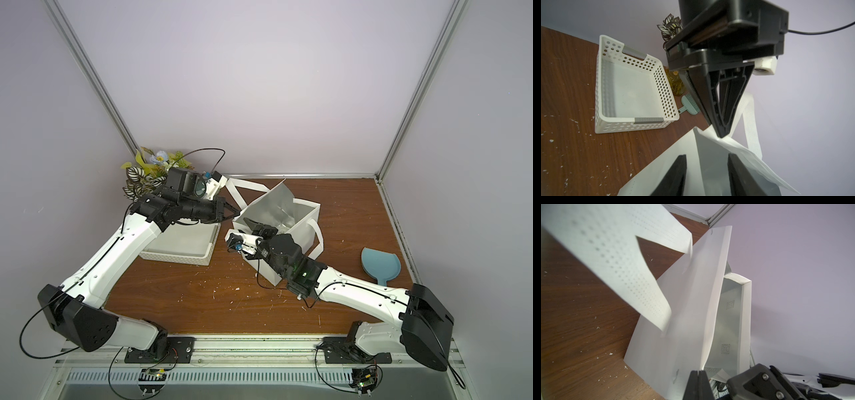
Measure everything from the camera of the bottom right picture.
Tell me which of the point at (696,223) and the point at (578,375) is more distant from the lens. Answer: The point at (696,223).
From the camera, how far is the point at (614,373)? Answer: About 27.2 centimeters.
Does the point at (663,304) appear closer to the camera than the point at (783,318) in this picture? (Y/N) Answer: Y.
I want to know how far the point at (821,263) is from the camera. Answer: About 42.3 centimeters.
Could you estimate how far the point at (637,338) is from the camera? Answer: About 26.4 centimeters.
